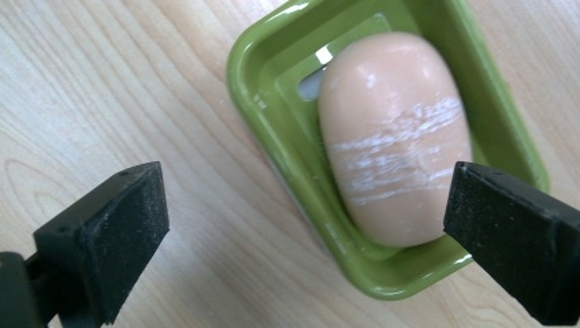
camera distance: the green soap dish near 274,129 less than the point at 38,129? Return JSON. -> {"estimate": true}
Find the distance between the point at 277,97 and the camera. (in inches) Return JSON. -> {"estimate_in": 5.5}
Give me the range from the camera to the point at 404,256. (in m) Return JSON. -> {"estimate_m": 0.147}
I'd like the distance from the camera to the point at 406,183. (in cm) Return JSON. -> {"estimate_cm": 12.4}
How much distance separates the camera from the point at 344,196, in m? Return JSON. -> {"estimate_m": 0.135}
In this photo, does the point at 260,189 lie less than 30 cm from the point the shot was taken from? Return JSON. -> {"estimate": true}
